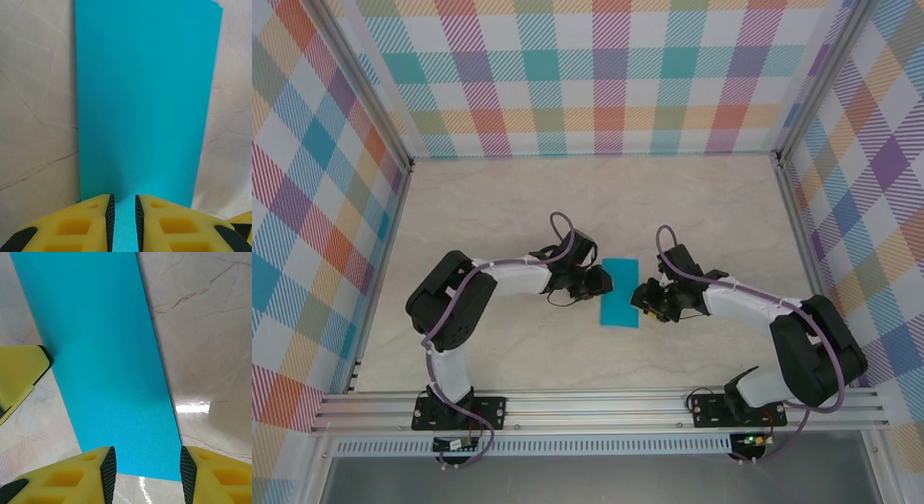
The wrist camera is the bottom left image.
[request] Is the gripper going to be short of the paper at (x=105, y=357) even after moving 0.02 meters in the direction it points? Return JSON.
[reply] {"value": true}
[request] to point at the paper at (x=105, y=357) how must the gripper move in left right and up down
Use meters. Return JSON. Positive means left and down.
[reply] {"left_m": 0.025, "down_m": -0.030}
